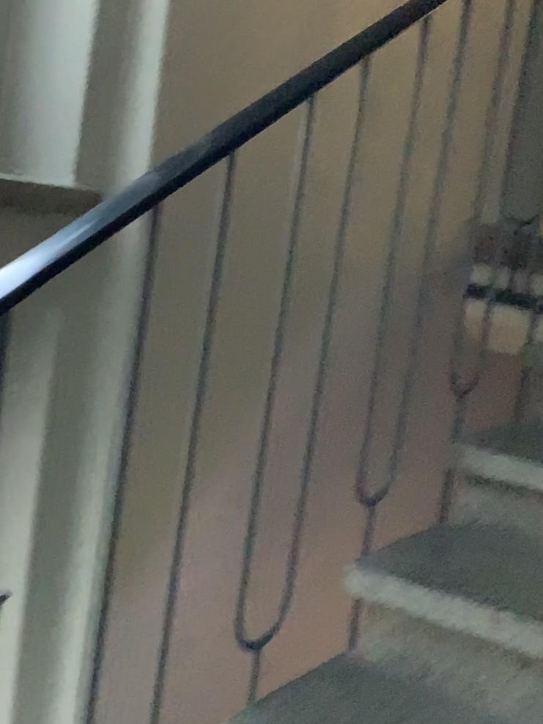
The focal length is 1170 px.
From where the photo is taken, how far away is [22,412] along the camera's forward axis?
1788mm

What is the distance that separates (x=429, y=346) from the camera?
3.12 meters

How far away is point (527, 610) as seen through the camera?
1.76m

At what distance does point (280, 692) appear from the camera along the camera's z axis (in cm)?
174

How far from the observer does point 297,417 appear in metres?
2.45

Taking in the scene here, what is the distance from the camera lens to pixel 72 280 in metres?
1.73

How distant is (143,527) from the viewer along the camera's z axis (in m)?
1.94

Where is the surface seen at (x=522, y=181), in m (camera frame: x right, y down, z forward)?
(0.80, -0.58, 3.74)

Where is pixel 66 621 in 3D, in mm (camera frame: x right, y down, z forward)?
(-260, 328, 1491)

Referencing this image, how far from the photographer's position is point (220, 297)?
2.01m

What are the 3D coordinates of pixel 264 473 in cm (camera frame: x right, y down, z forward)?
(-1, 22, 233)

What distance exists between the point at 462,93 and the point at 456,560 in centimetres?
132

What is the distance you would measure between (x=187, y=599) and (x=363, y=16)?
121cm

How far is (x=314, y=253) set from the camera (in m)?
2.26
